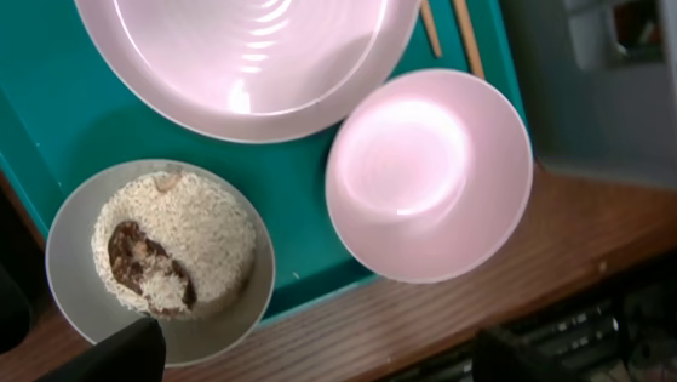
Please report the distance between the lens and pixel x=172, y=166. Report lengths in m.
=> The depth is 0.213 metres.
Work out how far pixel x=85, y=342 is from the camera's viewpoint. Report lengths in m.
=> 0.255 metres from the camera.
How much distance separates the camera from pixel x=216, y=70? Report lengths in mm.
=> About 231 millimetres.
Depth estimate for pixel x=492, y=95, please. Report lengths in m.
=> The depth is 0.219 metres.
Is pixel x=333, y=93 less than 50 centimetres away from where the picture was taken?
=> Yes.
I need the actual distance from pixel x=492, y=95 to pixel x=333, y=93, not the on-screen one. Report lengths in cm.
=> Around 9.0 centimetres.
